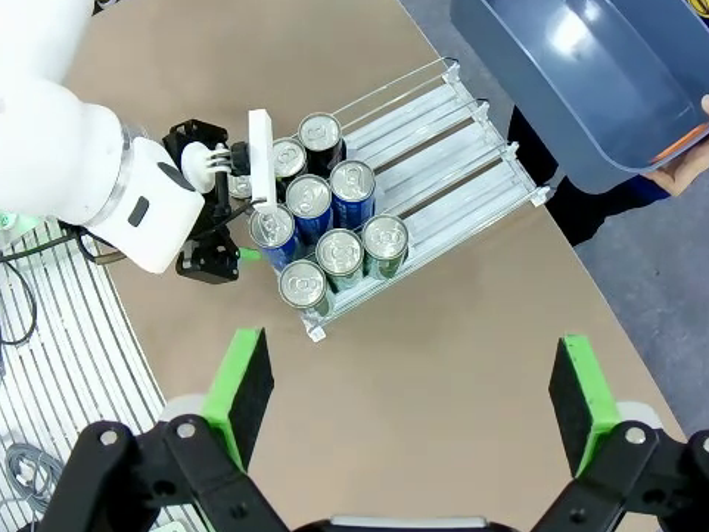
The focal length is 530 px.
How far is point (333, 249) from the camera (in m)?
0.569
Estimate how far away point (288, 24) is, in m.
0.824
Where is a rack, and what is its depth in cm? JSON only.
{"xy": [451, 176], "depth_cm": 75.0}
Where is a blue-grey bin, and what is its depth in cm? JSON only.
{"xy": [605, 58], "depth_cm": 55.6}
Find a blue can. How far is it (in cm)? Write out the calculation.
Pixel: (353, 177)
Edge pixels: (333, 195), (373, 195)
Apparent span = 373 − 333 = 40 px
True span ≈ 4.4 cm
Distance = focal length × true span ÷ apparent span = 530 × 4.4 ÷ 40 = 58.3 cm
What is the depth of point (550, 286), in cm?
71.3
